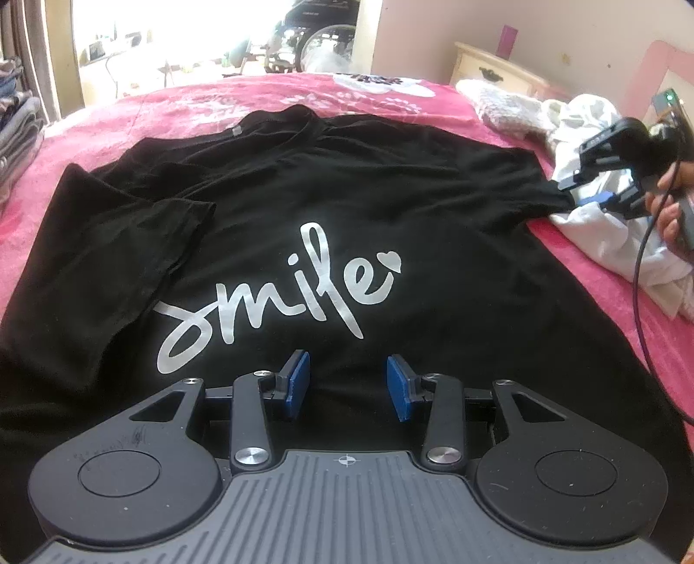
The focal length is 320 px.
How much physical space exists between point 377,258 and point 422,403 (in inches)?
4.94

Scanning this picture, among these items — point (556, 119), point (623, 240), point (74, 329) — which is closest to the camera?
point (74, 329)

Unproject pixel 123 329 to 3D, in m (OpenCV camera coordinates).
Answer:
(-0.120, 0.024, 0.141)

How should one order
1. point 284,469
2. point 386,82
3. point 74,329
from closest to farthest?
point 284,469 → point 74,329 → point 386,82

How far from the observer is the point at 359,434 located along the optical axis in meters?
0.132

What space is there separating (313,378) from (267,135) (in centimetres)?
24.5

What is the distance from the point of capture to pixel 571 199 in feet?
1.024

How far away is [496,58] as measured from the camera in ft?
3.191

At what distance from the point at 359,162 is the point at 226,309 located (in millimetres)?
188

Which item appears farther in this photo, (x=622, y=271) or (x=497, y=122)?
(x=497, y=122)

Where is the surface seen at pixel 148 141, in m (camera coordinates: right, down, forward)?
(-0.208, -0.148, 0.265)

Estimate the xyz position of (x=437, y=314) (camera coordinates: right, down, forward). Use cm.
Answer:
(5.1, 1.7, 18.2)

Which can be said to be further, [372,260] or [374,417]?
[372,260]

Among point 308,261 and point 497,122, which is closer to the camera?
point 308,261

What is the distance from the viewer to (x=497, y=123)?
0.416 meters

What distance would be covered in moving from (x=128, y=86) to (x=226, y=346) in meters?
2.379

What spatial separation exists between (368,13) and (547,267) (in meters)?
1.605

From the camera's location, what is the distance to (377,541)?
42 mm

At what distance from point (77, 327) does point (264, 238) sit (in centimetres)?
13.5

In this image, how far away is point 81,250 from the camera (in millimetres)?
173

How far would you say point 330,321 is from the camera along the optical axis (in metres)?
0.171

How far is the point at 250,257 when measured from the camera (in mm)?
196

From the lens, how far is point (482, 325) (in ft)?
0.593
